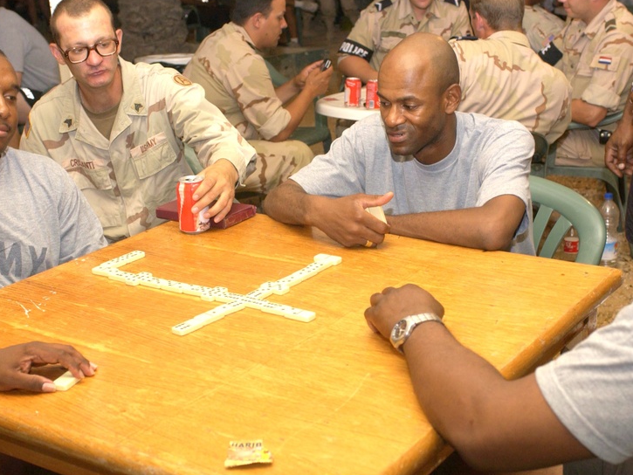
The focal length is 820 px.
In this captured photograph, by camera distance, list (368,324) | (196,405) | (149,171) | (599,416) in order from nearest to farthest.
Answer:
(599,416), (196,405), (368,324), (149,171)

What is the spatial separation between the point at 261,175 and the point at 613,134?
198cm

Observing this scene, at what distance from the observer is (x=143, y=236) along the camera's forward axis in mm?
2549

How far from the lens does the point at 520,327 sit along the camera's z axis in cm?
179

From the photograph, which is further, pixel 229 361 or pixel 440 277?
pixel 440 277

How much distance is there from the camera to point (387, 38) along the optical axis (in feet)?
20.6

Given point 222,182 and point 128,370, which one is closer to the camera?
point 128,370

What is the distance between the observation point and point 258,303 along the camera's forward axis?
196 cm

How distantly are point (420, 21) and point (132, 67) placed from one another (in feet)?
11.1

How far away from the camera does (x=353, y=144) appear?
284cm

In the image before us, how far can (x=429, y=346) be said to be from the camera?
1551 millimetres

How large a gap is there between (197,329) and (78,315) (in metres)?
0.32

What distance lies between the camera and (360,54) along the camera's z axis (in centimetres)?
627

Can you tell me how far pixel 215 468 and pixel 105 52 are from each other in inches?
88.6

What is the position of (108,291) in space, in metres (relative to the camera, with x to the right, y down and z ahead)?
(-0.53, 0.14, 2.11)

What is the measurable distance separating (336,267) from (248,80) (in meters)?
3.05

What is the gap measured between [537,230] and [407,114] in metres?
0.71

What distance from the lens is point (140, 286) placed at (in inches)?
83.8

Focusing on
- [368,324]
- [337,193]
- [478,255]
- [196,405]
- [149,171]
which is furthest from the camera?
[149,171]

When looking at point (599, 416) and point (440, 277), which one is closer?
point (599, 416)

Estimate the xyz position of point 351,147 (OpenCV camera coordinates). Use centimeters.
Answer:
(12, -31, 285)

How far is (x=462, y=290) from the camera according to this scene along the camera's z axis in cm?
201

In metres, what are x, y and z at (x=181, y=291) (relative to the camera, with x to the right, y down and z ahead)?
(-0.34, 0.14, 2.07)
